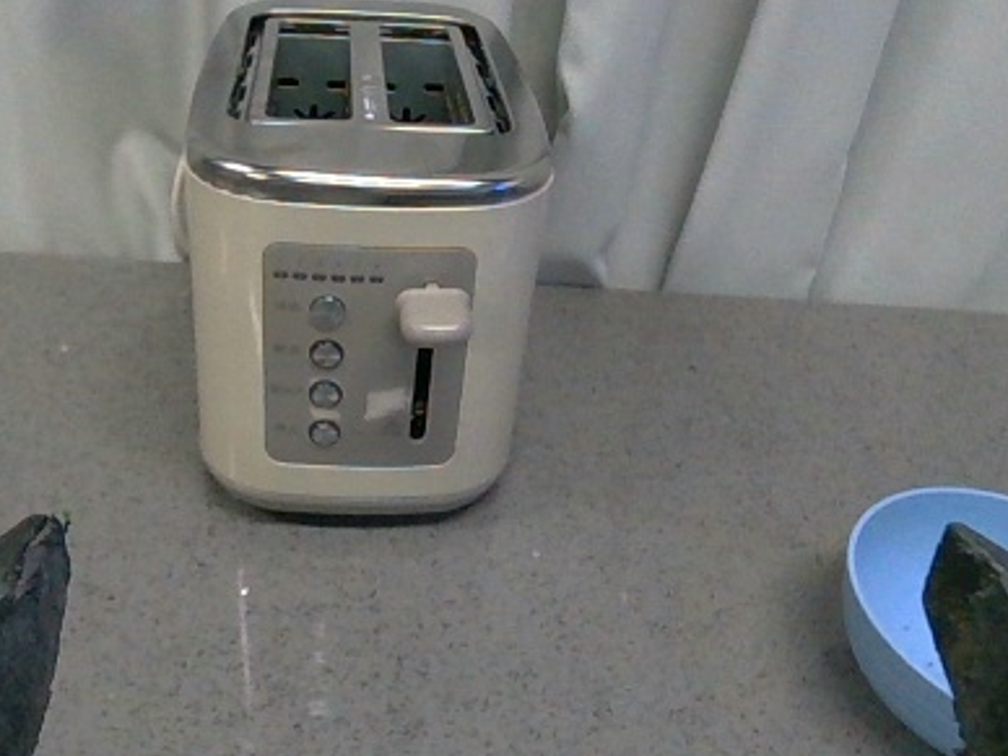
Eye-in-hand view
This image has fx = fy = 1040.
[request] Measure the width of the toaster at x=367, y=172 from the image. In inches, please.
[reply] 5.6 in
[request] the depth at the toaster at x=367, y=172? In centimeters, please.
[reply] 39.3 cm
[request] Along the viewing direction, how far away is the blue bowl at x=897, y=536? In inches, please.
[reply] 17.7 in
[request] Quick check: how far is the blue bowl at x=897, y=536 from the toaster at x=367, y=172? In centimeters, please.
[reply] 27.9 cm
